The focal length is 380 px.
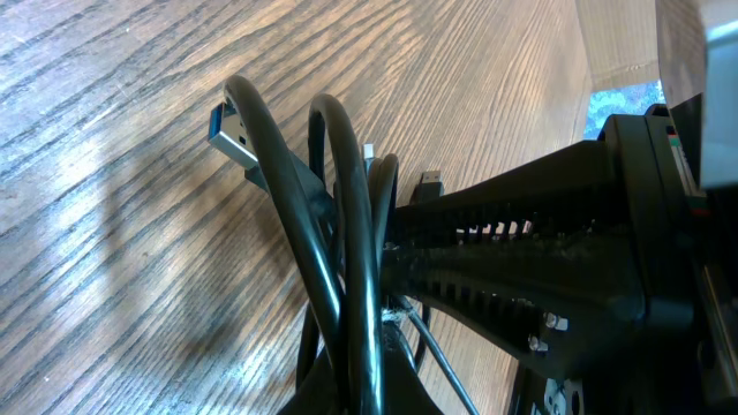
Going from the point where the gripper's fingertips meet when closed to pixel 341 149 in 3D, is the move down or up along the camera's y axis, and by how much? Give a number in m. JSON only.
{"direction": "up", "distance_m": 0.046}

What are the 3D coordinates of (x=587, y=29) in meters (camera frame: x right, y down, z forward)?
(0.400, -0.329, 0.683)

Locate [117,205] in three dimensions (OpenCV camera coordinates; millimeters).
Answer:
(-79, -1, 116)

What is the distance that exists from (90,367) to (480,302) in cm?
12.3

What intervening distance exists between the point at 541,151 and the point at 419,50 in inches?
10.69

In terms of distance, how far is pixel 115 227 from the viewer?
0.378 ft

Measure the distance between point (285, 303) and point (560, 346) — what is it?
106 mm

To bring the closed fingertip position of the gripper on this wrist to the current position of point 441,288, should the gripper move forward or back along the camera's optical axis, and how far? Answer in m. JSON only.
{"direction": "forward", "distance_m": 0.033}

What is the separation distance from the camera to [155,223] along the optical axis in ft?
0.406

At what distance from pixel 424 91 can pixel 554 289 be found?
0.193 m

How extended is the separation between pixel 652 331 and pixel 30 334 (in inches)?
6.23

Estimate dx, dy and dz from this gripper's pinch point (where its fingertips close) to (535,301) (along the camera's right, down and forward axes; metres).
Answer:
(0.046, -0.009, 0.006)

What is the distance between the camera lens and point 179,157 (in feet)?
0.429

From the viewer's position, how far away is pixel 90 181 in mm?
111

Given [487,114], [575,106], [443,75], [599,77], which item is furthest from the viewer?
[599,77]

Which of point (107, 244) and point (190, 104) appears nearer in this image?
point (107, 244)

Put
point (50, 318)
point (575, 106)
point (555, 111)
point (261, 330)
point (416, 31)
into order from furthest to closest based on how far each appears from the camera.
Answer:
point (575, 106) > point (555, 111) > point (416, 31) > point (261, 330) > point (50, 318)

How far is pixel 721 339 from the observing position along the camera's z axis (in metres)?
0.080

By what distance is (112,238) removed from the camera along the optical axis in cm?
11.4

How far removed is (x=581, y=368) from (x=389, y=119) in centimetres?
16.0

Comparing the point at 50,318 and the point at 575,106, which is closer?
the point at 50,318

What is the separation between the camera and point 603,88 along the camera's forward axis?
75.3 cm

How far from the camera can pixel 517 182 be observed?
118 mm

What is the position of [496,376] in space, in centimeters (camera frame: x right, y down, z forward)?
(10.9, 14.6, 32.2)

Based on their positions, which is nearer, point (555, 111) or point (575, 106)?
point (555, 111)

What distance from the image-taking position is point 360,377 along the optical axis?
65 millimetres

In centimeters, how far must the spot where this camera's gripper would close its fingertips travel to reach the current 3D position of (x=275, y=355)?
7.8
